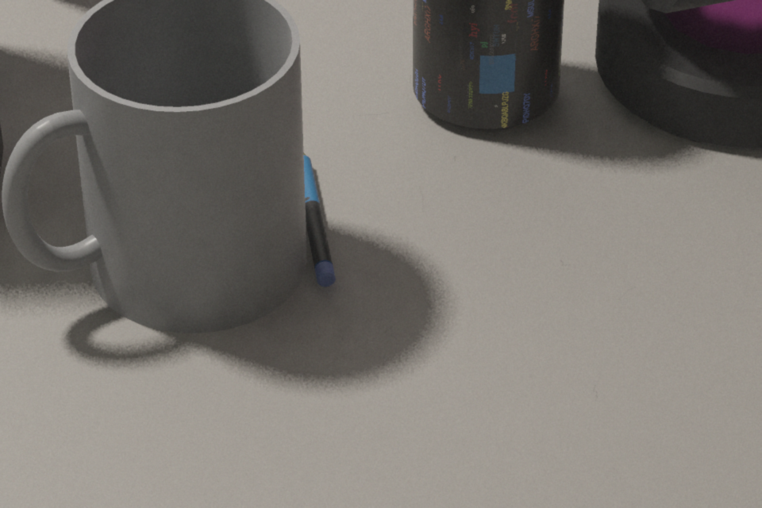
Prompt: is the camera less than 180cm away from the mug near [179, 174]
Write 1 for yes and 0 for no.
Response: 1

Prompt: Which has more distance from the camera: pixel [259, 113] or pixel [602, 121]?
Response: pixel [602, 121]

Prompt: How much is the distance from the mug near [179, 174] to the pen near [317, 229]? In cm, please.
Response: 10.6

